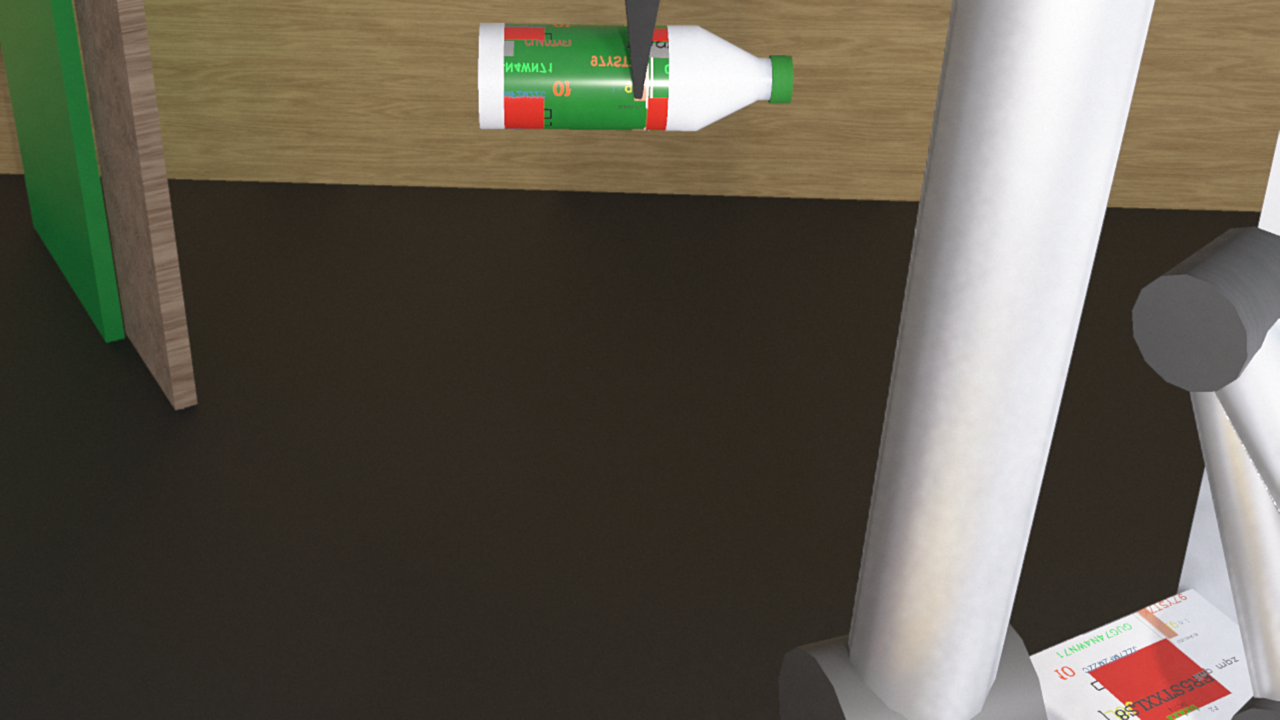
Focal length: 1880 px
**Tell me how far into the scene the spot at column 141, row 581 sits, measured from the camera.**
2.77m

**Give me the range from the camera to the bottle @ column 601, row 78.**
1.14m

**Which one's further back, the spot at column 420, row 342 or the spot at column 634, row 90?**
the spot at column 420, row 342

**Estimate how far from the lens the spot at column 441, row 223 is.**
3.70m

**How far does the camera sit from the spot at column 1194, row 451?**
3.09m

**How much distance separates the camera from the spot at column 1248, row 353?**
0.87m

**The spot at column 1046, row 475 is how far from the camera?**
3.03m

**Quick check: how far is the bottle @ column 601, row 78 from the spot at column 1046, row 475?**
2.04m

